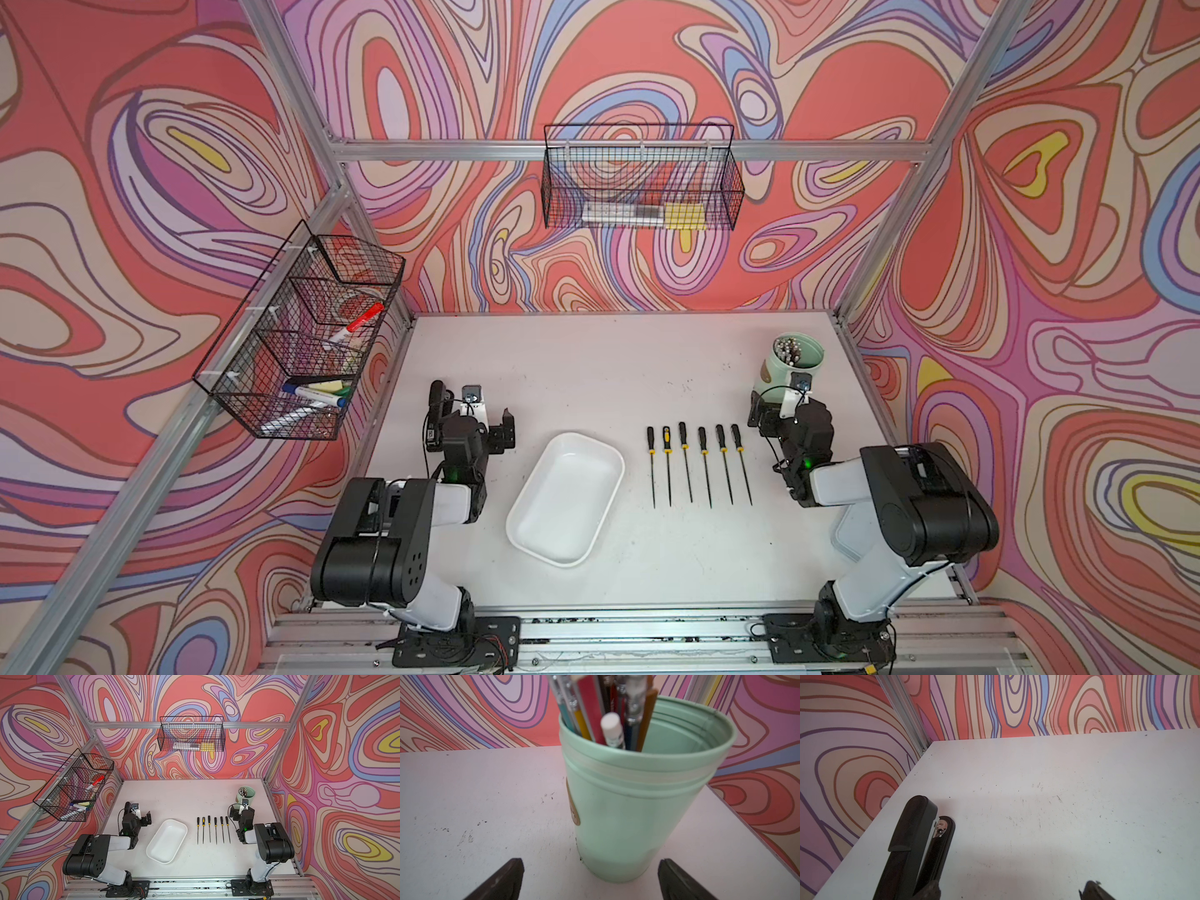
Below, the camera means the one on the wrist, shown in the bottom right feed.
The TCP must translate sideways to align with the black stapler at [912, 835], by 0.102 m left.
